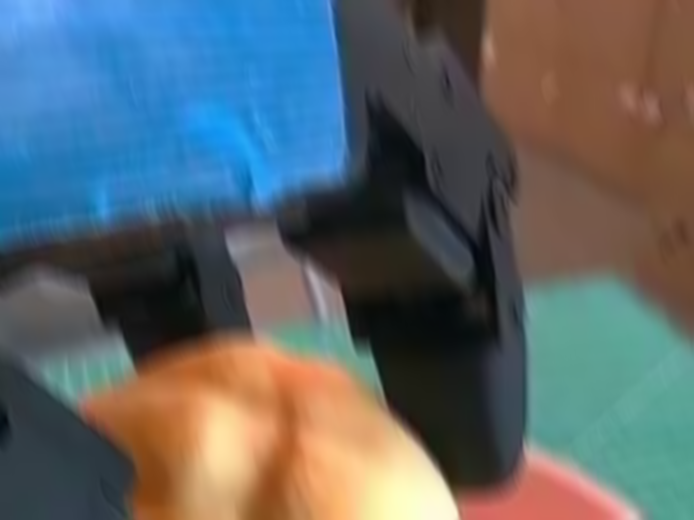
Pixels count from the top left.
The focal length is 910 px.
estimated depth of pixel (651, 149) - 221 centimeters
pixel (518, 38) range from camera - 260 centimeters
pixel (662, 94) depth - 217 centimeters
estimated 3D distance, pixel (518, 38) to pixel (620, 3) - 39 centimeters
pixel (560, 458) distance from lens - 41 centimeters
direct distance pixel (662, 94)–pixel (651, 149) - 13 centimeters
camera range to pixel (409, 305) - 14 centimeters
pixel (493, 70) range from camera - 271 centimeters
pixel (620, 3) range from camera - 225 centimeters
